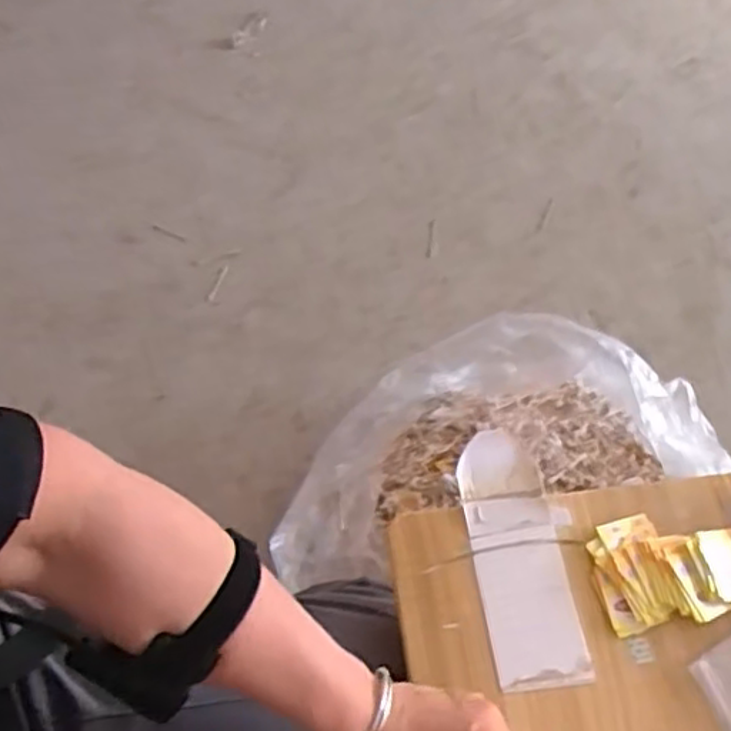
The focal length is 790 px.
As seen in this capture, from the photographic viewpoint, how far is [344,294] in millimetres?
1264

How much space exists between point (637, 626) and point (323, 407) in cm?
68.8

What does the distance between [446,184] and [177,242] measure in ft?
1.532

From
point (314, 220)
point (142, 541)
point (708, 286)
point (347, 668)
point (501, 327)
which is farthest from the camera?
point (314, 220)

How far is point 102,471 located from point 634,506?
37.2 centimetres

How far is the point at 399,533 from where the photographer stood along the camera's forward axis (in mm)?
563

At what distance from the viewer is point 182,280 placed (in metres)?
1.278

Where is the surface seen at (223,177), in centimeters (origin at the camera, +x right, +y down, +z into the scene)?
(-26.9, -35.7, 148.7)

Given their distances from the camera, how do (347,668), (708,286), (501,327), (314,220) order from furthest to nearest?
(314,220)
(708,286)
(501,327)
(347,668)

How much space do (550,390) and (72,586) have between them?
728 mm

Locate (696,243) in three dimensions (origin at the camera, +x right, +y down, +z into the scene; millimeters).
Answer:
(542, -201, 1302)

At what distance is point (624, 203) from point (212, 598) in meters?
1.154

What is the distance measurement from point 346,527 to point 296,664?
1.845ft

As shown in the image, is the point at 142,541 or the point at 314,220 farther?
the point at 314,220

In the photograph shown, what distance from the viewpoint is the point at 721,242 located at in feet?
4.276

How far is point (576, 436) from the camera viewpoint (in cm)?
98.3

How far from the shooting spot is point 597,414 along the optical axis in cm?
101.8

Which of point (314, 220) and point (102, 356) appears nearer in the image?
point (102, 356)

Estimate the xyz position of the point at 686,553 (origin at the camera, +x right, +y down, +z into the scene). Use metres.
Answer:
(0.215, 0.125, 0.542)

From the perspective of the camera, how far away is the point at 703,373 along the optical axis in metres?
1.187

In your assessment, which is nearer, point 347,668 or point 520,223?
point 347,668

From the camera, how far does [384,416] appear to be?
100.3cm

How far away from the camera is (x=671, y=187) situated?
136.8 centimetres
